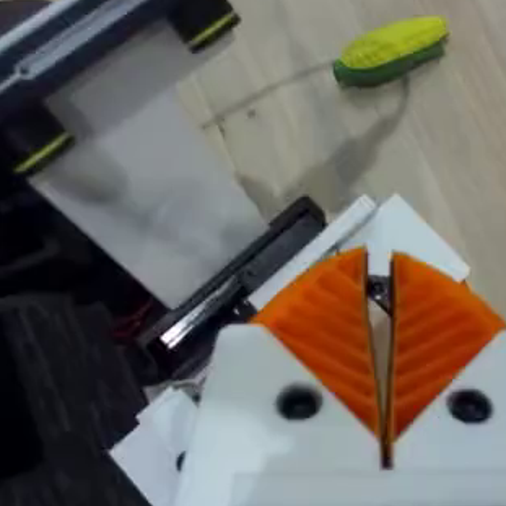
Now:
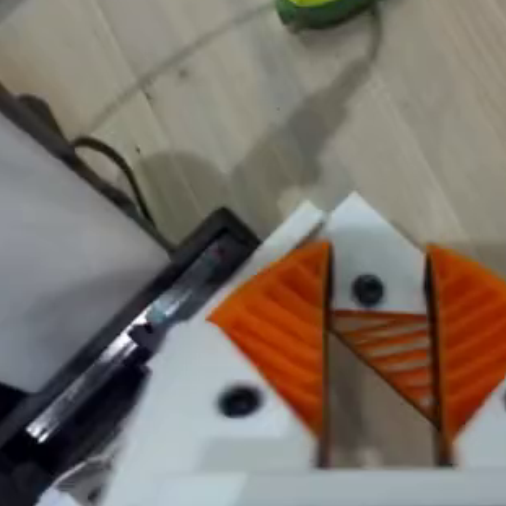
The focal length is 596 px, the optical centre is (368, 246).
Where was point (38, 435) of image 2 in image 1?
[168, 342]
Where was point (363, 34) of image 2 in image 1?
[396, 95]
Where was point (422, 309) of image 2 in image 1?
hidden
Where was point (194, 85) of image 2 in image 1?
[259, 123]
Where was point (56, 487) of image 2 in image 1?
[171, 386]
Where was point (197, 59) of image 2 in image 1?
[264, 103]
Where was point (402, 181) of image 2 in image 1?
[421, 211]
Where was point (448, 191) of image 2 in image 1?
[458, 221]
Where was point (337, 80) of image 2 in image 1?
[374, 128]
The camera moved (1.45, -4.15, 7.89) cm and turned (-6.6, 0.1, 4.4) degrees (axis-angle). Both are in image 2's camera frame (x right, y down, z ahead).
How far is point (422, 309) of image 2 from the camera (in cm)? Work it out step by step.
In image 1: hidden, so can't triangulate
Depth ≈ 20.2 cm
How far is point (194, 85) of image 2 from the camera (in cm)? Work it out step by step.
In image 1: (259, 123)
Lens distortion: small
Corrected for the turn = (259, 123) rotated by (6.6, -0.1, -4.4) degrees = (243, 59)
Disparity in x = 243 - 194 = 49 px
Pixels from centre = 243 - 368 = -125 px
Depth = (focal length * move right - pixels from centre * move ahead) / disparity = (596 * 1.45 - (-125) * 7.89) / 49 = (864.2 - (-986.25)) / 49 = 1850.45 / 49 = 37.8 cm
